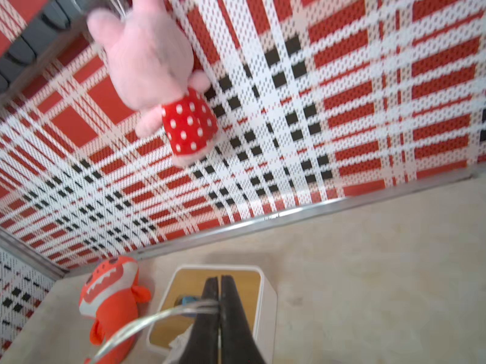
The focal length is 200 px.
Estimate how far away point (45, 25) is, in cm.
27.6
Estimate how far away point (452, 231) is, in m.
0.27
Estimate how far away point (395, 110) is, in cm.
32.4
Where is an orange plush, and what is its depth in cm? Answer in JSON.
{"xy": [111, 294], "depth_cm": 40.9}
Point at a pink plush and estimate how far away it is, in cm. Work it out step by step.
Position in the image: (145, 43)
Edges: (120, 97), (193, 63)
Size in the image = √((193 - 120)² + (97 - 63)²) = 81 px
Physical size ≈ 10.3 cm
Depth = focal length × physical size / size in the image = 200 × 10.3 / 81 = 25.4 cm
